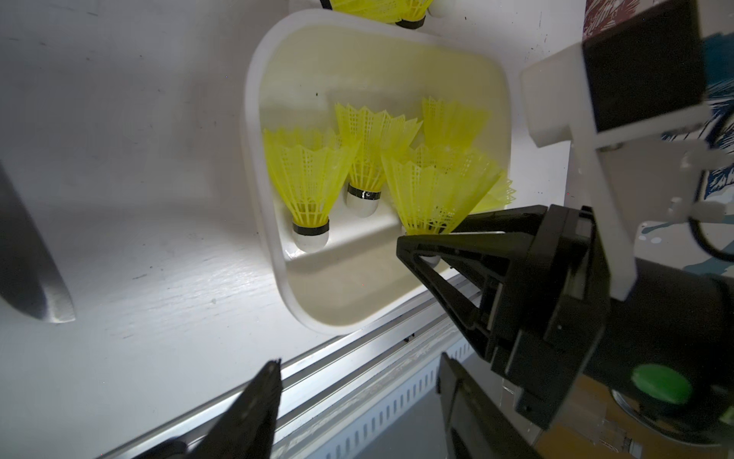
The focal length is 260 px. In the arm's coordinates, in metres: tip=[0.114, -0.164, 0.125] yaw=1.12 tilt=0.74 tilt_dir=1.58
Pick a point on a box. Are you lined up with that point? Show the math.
Box: pixel (254, 118)
Where the gripper would land if lowered straight down: (303, 316)
Error right in the picture ≈ -0.018 m
Error up in the picture ≈ 0.089 m
Picture right, in the arm's axes = (cos(yaw), sin(yaw)) = (cos(1.12), sin(1.12)) = (0.436, 0.900)
Picture up, in the arm's axes = (-sin(yaw), cos(yaw)) = (-0.900, 0.436)
Move = error right × picture right + error up × picture up = -0.018 × (0.436, 0.900) + 0.089 × (-0.900, 0.436) = (-0.088, 0.023) m
Goal = tip + move = (0.114, -0.164) + (-0.088, 0.023) = (0.026, -0.141) m
Distance to move = √((-0.088)² + 0.023²) = 0.091 m
Lined up (within 0.02 m)? 0.091 ≥ 0.02, so no
